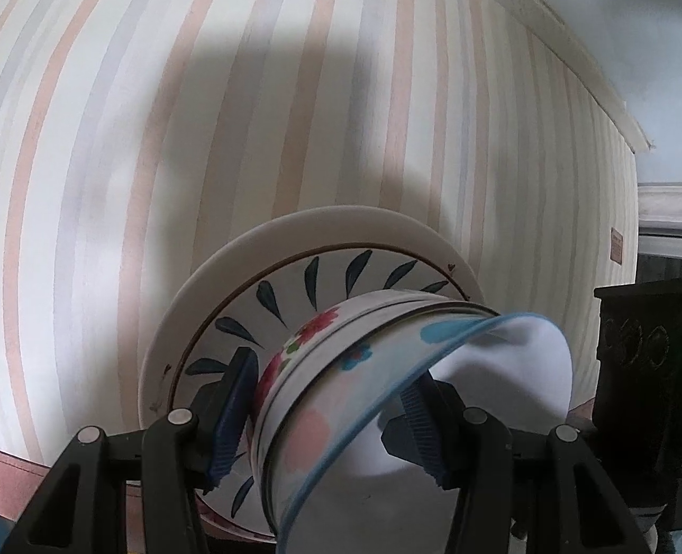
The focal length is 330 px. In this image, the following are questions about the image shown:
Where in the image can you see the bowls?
(375, 417)

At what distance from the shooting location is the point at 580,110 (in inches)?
11.38

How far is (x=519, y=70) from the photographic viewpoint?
0.761 feet

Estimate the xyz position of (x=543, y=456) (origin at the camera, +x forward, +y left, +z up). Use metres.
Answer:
(0.064, -0.054, -0.048)

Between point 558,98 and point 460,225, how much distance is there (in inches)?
9.37

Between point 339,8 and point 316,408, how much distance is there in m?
0.223

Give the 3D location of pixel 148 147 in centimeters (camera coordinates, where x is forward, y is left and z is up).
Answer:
(13.1, 9.5, 6.4)

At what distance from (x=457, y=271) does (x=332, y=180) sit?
0.083 m

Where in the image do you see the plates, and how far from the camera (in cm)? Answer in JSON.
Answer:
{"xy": [301, 247], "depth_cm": 12.9}

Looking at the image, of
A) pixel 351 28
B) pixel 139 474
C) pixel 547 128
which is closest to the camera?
pixel 139 474

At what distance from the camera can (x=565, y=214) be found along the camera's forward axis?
0.277m

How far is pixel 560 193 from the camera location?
0.885 feet

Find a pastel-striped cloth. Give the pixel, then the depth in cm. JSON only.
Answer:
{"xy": [121, 163], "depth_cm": 12.6}

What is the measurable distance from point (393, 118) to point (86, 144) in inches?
6.99

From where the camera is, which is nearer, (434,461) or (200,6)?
(434,461)

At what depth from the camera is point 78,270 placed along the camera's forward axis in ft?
0.403

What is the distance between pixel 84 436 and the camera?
0.194 feet

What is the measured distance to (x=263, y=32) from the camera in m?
0.143

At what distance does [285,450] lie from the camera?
0.077 metres

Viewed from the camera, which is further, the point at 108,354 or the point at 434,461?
the point at 108,354

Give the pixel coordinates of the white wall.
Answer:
(640, 15)
